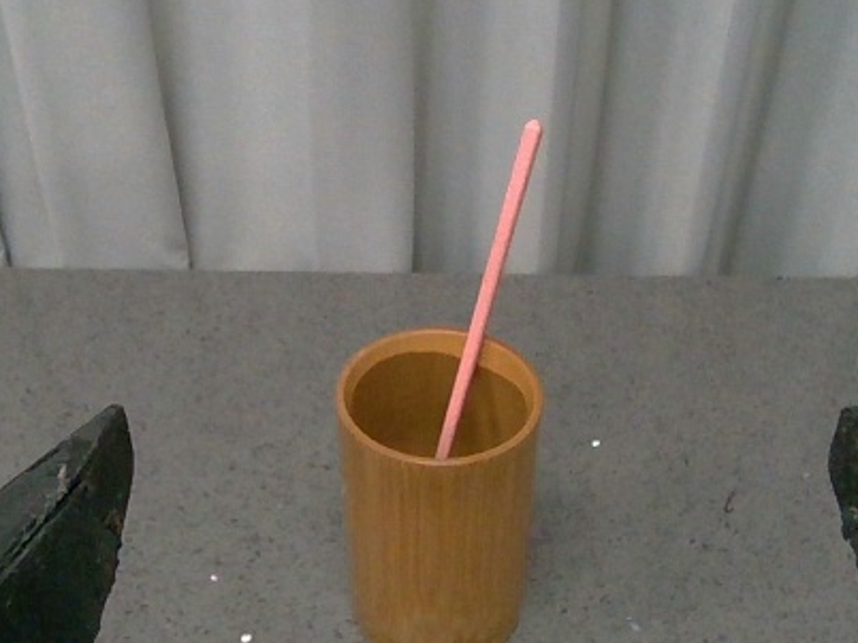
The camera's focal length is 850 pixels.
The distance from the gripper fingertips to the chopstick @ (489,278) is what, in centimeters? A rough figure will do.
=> My estimate: 26cm.
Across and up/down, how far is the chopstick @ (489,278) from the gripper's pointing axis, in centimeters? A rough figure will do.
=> Go 3cm to the right and 13cm down.
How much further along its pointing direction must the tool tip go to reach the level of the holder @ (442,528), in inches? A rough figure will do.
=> Estimated 6in.
